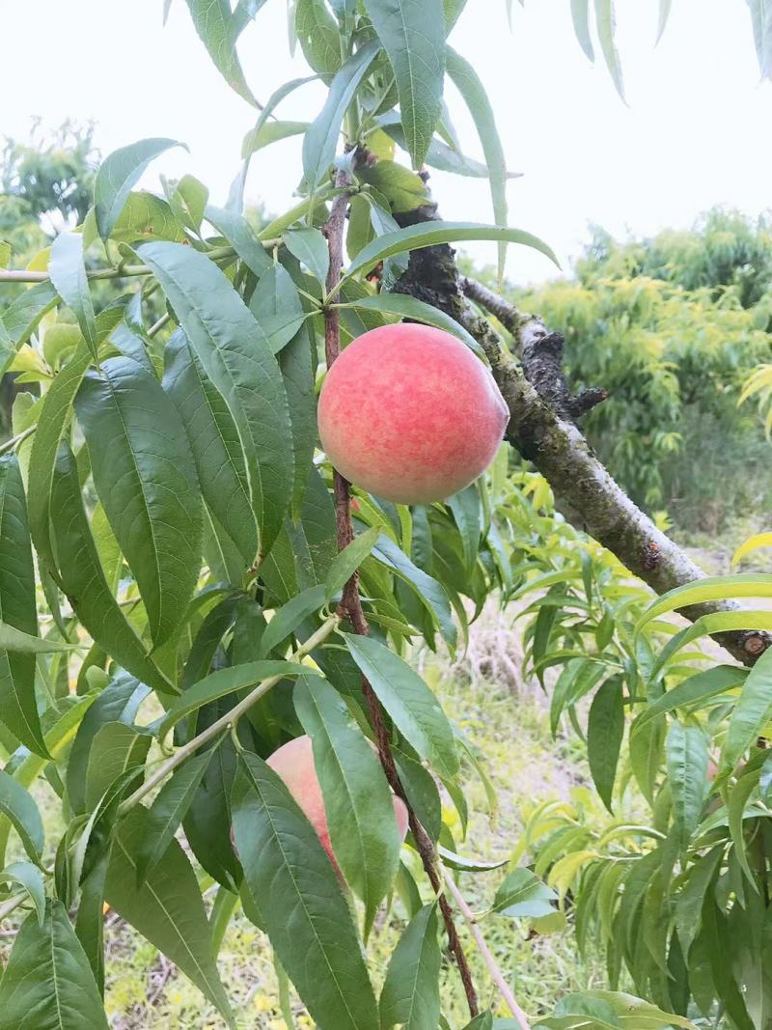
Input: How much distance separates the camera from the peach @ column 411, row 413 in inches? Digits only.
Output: 18.0
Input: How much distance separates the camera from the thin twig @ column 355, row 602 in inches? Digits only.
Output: 18.7
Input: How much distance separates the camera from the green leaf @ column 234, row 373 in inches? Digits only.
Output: 16.2
